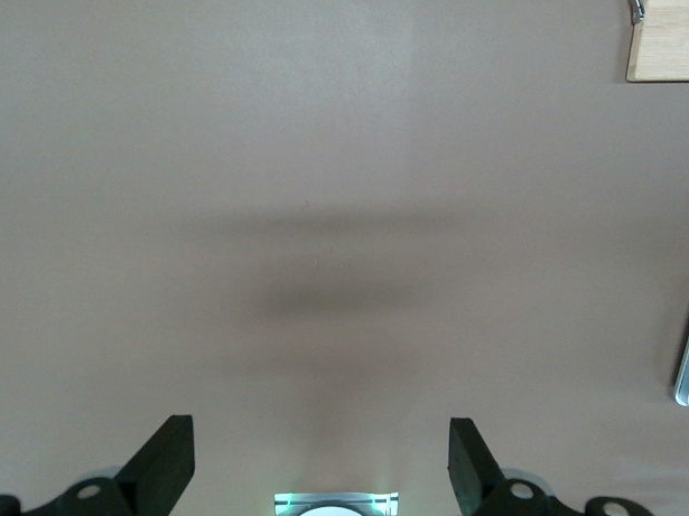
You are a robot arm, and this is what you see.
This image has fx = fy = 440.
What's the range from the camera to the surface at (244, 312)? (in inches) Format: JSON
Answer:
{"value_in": 22.6}
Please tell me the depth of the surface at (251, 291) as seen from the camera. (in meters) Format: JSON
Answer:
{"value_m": 0.566}
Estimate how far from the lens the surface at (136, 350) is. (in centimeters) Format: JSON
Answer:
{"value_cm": 59.0}
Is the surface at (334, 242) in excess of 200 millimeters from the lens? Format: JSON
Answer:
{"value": true}
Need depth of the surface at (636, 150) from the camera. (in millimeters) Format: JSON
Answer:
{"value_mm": 518}
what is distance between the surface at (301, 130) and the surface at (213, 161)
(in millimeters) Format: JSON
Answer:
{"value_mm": 111}
